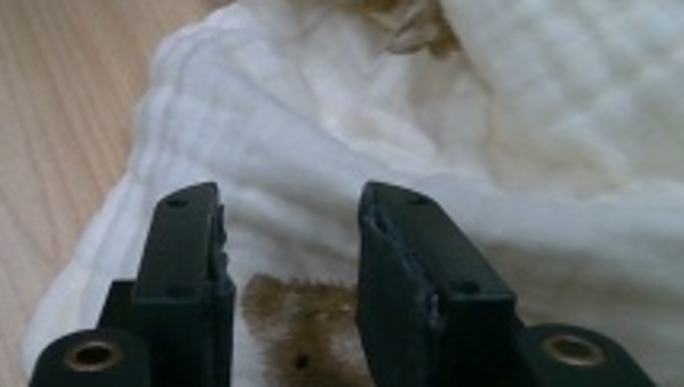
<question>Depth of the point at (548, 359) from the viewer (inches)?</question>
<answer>2.7 inches.</answer>
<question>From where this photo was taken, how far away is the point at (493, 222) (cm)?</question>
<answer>11.0 centimeters.</answer>
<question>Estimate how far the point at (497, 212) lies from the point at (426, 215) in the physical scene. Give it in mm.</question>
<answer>26 millimeters.</answer>
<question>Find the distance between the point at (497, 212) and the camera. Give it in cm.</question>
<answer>11.1 centimeters.</answer>
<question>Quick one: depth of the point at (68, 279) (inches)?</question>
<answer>5.4 inches.</answer>
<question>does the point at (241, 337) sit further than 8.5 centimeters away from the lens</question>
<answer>Yes.</answer>
